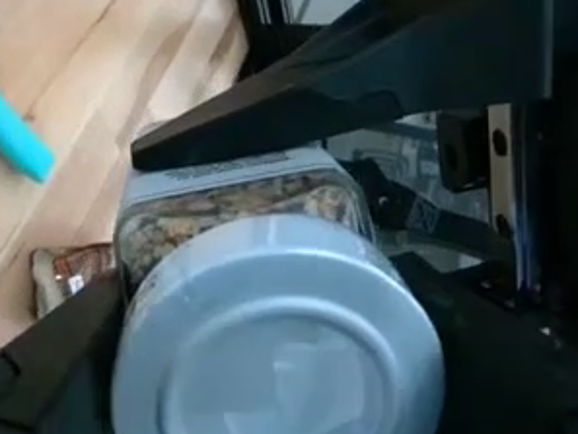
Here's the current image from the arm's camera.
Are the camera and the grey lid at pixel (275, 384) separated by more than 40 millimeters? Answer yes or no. yes
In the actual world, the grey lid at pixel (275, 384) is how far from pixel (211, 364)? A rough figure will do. 9 millimeters
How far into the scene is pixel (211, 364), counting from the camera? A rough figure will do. 79 millimeters
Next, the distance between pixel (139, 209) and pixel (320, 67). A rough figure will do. 44 millimeters
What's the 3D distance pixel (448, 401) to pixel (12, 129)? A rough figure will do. 271 millimeters
